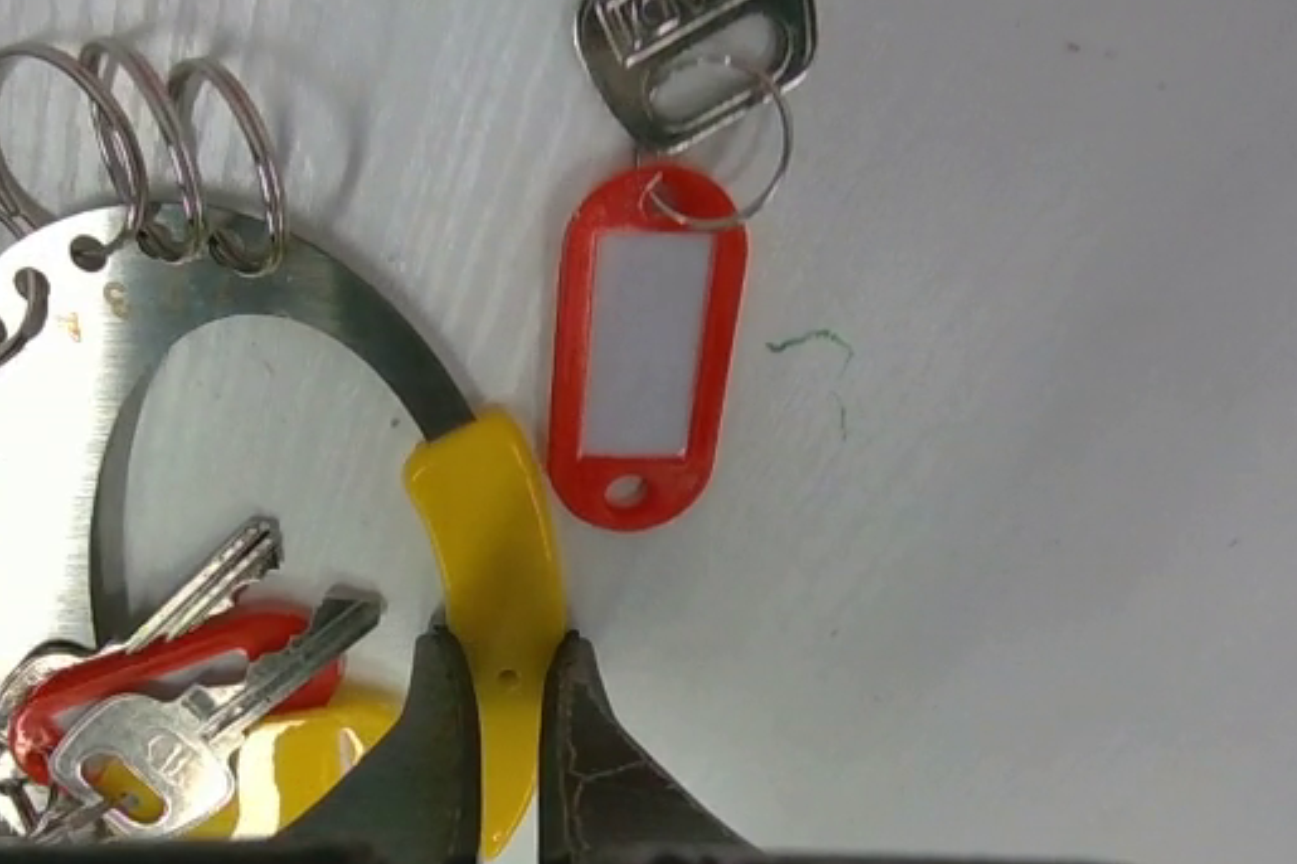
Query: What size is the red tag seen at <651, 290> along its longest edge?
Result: 4.8 centimeters
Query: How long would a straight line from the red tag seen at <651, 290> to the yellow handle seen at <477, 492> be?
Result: 3.4 centimeters
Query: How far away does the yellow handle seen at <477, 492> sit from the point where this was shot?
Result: 13.0 centimeters
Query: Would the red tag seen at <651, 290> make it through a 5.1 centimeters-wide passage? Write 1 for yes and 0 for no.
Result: 1
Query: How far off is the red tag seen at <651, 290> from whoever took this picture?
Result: 12.0 centimeters
